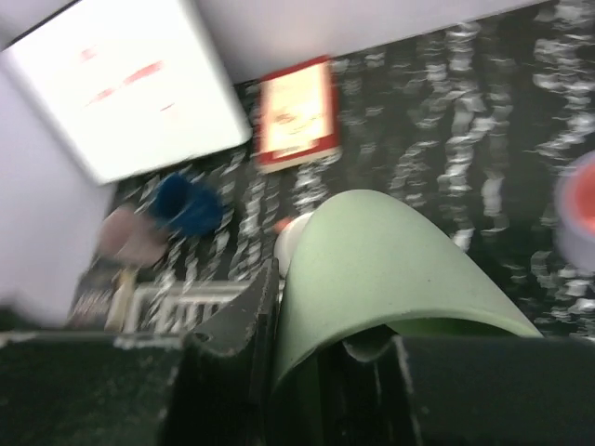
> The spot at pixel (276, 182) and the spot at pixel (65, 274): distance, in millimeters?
495 millimeters
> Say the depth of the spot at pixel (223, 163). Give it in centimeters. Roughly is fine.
68 centimeters
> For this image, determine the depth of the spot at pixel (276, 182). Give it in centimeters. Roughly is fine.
60 centimeters
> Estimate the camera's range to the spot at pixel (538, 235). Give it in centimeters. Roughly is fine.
40 centimeters
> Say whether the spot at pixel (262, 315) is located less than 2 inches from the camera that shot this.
No
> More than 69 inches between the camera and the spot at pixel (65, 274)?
No
